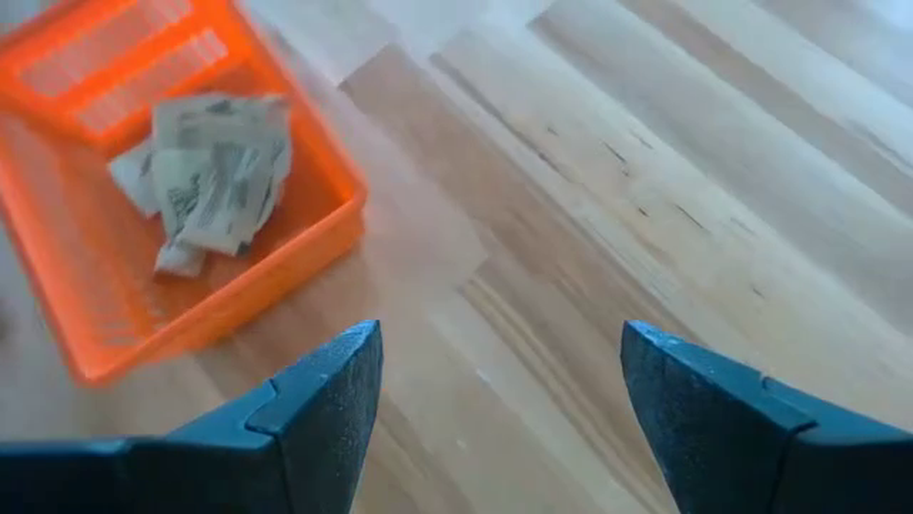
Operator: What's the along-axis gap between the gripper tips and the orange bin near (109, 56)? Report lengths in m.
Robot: 0.129m
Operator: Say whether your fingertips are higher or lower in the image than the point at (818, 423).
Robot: higher
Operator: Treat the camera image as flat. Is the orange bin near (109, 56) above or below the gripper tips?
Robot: above
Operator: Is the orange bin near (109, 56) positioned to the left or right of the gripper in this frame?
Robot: left
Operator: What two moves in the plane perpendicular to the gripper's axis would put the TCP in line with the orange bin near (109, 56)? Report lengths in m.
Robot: left: 0.170m, up: 0.068m
